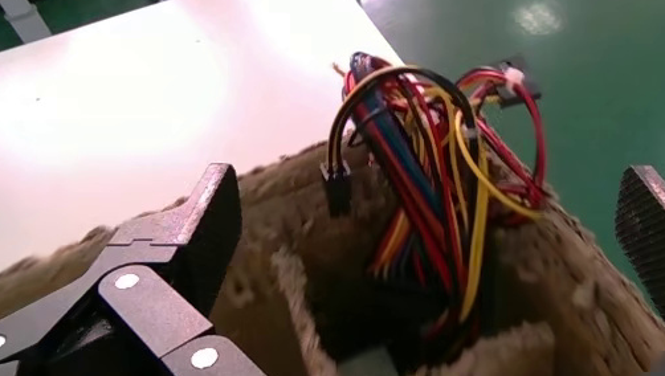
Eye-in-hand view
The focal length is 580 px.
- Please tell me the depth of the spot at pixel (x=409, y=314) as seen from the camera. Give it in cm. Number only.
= 27.1
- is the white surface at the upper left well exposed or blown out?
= blown out by glare
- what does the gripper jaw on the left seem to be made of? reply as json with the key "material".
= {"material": "metal"}
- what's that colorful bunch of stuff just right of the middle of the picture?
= it's a bundle of electrical wires in several colors.
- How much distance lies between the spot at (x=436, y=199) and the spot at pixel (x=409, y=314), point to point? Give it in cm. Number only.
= 7.9
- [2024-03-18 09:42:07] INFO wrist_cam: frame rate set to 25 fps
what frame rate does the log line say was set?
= 25 fps
